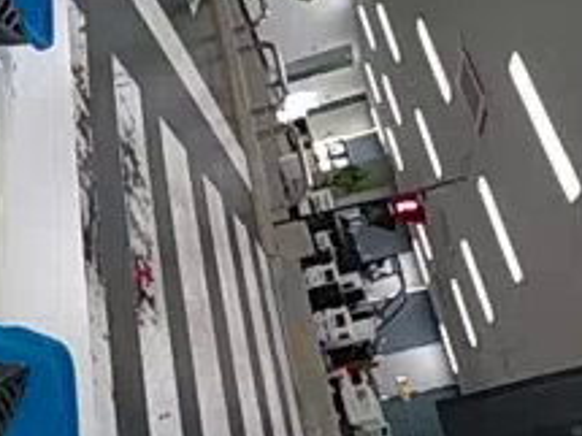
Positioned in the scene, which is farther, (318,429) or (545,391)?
(318,429)

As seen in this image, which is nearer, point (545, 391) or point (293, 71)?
point (545, 391)

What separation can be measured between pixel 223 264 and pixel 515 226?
10.422ft

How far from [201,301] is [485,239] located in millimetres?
4424

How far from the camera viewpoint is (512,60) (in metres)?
4.835

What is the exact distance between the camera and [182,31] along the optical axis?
5.644m

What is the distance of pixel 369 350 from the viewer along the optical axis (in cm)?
1021.7

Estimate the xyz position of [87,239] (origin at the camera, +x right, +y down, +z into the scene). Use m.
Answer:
(-0.860, 0.091, 2.419)

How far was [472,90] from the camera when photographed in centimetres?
613.9

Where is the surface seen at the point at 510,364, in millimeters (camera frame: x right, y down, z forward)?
(2795, 1878, 7886)

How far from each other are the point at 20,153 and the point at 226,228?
452.8 centimetres

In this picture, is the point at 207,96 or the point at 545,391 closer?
the point at 545,391

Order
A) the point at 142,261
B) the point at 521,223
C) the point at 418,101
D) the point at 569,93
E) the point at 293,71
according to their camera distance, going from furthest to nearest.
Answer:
the point at 293,71, the point at 418,101, the point at 521,223, the point at 569,93, the point at 142,261

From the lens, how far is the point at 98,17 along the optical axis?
330.2cm

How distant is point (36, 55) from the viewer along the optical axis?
704mm

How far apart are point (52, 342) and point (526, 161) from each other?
5.350 metres

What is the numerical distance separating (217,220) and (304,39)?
4.440 m

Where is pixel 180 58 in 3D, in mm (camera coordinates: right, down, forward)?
(-1012, -1448, 5210)

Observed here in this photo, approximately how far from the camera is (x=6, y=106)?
23.80 inches

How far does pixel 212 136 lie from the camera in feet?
18.785

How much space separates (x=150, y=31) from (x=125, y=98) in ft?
4.224

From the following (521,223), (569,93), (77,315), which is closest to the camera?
(77,315)

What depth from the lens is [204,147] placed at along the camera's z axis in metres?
5.214
